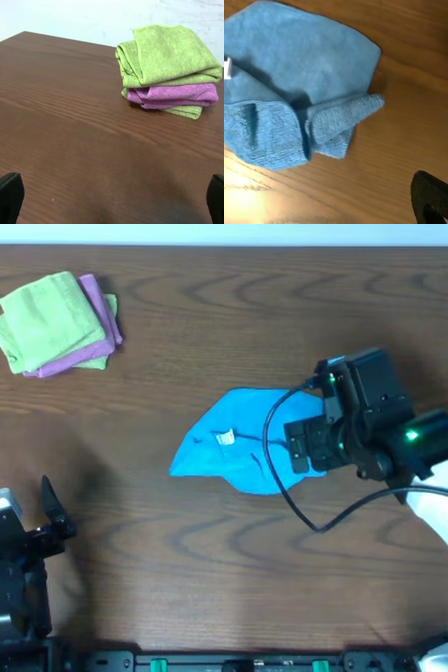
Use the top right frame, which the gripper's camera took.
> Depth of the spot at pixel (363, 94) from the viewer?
The camera is 25.0 cm from the spot at pixel (363, 94).
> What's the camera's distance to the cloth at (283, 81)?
Around 24.5 cm.
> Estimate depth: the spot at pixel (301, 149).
Close to 22.4 cm.
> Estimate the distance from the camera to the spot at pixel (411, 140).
Maybe 25.6 cm.
